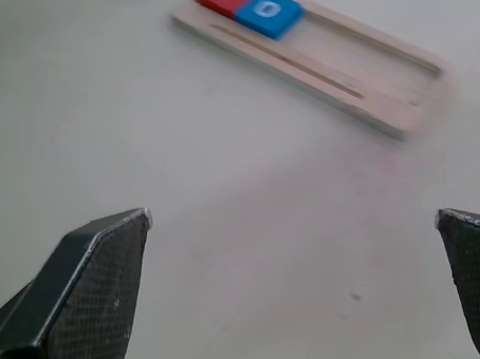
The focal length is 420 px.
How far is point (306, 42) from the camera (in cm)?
25.1
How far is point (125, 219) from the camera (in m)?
0.089
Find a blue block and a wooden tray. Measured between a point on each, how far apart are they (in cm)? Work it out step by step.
Blue block: pixel (271, 13), depth ≈ 25.5 cm
Wooden tray: pixel (371, 75), depth ≈ 23.4 cm
Offset in the image plane ≈ 7.2 cm
Depth offset = 25.5 - 23.4 = 2.1 cm
Distance = √(offset in the image plane² + depth offset²) = √(7.2² + 2.1²) = 7.5 cm
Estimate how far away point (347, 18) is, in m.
0.255
